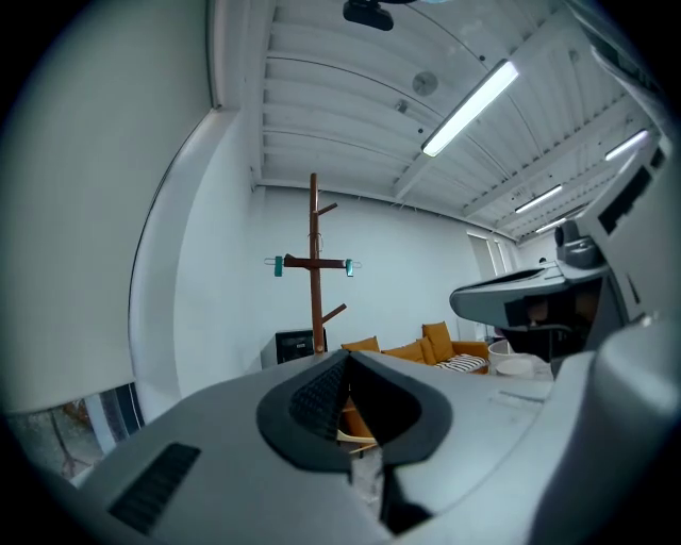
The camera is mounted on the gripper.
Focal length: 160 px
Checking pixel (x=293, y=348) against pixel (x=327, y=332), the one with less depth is pixel (x=293, y=348).
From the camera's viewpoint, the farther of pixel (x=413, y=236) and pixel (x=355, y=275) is pixel (x=413, y=236).
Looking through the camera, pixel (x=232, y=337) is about 1.02 metres away.
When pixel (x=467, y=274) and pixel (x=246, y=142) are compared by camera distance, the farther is pixel (x=467, y=274).
